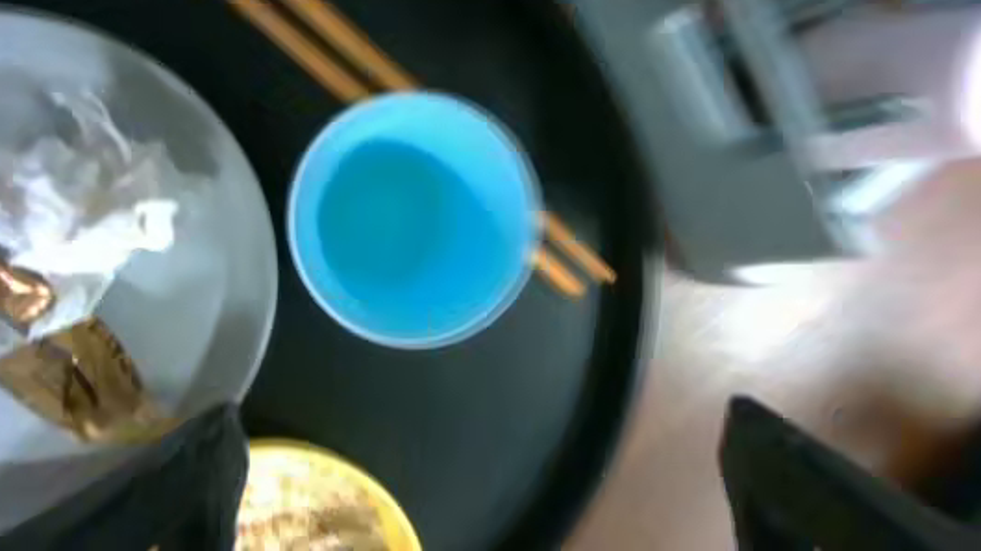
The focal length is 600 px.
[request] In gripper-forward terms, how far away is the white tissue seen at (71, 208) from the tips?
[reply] 15.2 cm.
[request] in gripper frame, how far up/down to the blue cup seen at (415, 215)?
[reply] 2.9 cm down.
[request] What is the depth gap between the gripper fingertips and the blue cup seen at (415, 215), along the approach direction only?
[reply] 14.0 cm.
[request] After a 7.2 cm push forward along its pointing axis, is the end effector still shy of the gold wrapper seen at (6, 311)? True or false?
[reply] True.
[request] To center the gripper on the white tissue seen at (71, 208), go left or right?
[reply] Left.
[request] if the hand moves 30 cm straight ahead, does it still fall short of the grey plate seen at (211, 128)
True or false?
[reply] False.
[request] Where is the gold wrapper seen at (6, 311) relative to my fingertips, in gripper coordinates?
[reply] 19.0 cm to the left; 6.4 cm down; 12.4 cm forward.
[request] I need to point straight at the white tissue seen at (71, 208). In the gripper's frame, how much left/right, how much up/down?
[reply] 17.2 cm to the left; 3.2 cm down.
